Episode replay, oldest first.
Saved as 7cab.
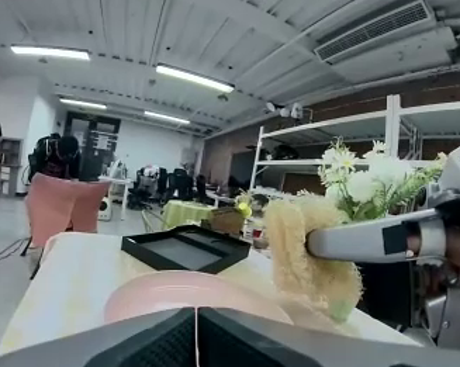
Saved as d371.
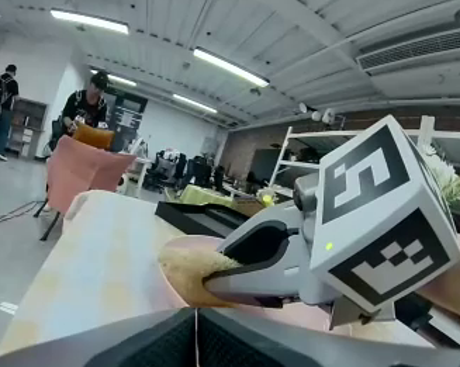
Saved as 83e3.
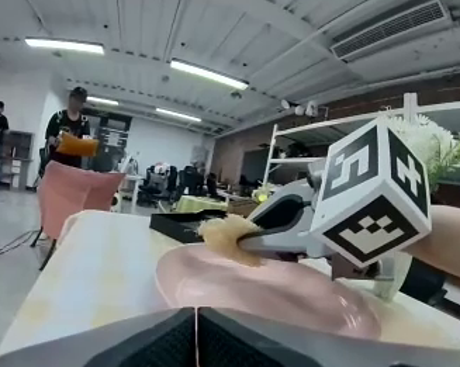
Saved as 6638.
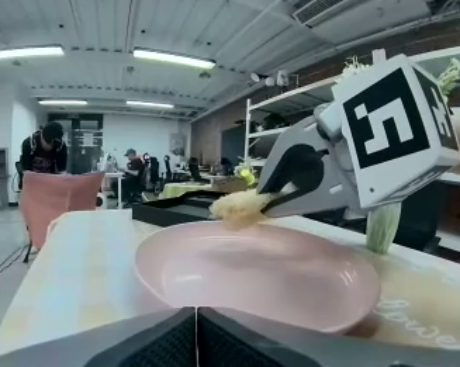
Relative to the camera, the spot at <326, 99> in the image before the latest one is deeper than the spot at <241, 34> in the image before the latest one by 0.8 m.
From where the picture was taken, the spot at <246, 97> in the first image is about 4.3 m away.
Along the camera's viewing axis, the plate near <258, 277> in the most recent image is 0.2 m out.
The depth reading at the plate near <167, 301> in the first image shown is 0.3 m.
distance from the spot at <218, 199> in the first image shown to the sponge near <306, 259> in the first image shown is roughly 4.2 m
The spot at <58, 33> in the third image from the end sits 3.1 m from the camera.
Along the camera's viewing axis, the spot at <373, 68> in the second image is 2.1 m out.
